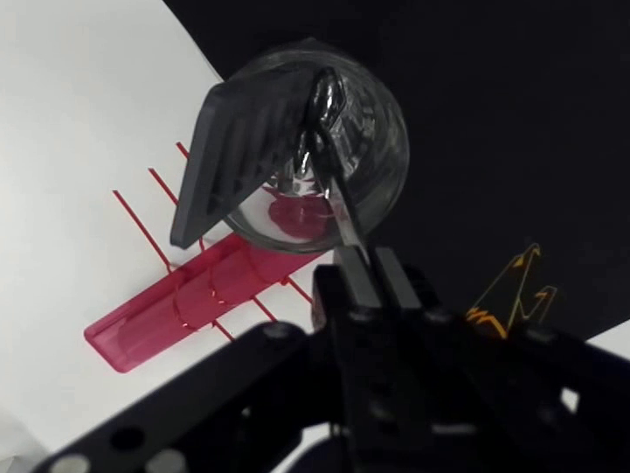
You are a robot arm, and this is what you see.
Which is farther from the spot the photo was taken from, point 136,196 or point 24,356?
point 24,356

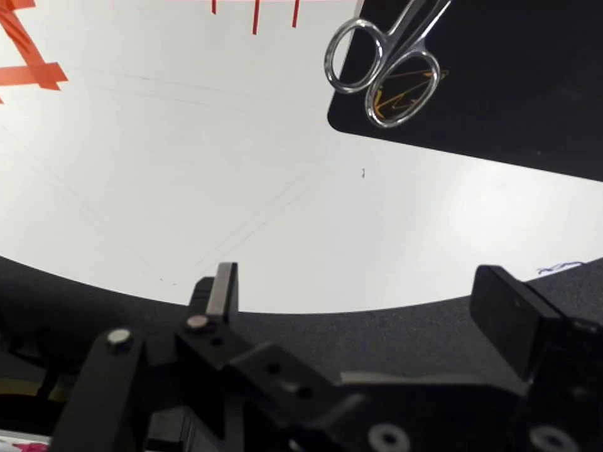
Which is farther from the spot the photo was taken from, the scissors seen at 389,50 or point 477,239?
point 477,239

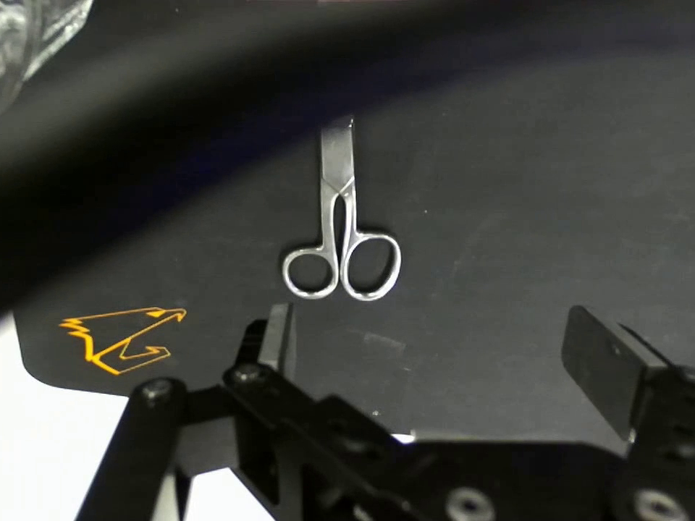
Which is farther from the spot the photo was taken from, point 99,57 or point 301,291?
point 301,291

